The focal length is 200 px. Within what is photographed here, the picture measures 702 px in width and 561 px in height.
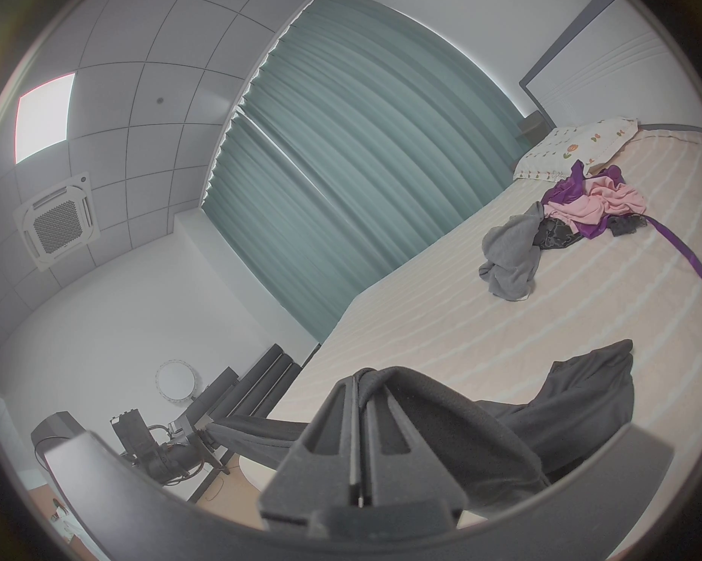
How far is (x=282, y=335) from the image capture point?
2550mm

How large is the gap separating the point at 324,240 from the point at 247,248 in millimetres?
1249

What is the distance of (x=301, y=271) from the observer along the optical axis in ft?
7.54

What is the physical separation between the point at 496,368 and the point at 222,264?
9.788ft

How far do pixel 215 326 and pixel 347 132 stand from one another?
2.67 meters

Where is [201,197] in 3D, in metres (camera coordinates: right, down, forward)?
(-2.284, -1.250, 2.401)

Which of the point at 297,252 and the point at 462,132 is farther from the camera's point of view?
the point at 297,252

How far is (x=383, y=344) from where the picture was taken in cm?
67.6

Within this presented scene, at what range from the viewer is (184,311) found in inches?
80.84

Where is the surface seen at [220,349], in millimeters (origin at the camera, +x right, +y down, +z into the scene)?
(-1672, 878, 2151)

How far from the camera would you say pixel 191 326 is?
2.04 meters

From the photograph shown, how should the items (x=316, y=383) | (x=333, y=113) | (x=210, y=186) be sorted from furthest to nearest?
(x=210, y=186)
(x=333, y=113)
(x=316, y=383)

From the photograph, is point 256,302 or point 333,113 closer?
point 333,113

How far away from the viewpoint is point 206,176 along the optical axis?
7.082 ft

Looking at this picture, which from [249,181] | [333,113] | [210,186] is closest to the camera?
[333,113]

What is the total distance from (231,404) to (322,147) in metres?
2.74

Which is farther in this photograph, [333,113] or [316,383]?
[333,113]

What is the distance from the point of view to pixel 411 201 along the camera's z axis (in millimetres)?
1496

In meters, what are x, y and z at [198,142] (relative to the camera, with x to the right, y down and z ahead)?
(-1.782, -1.592, 1.603)

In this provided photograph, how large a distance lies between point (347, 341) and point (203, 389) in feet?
7.10

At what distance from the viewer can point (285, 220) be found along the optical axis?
2038mm

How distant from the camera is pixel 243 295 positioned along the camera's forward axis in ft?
8.02

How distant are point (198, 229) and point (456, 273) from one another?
3.20 m
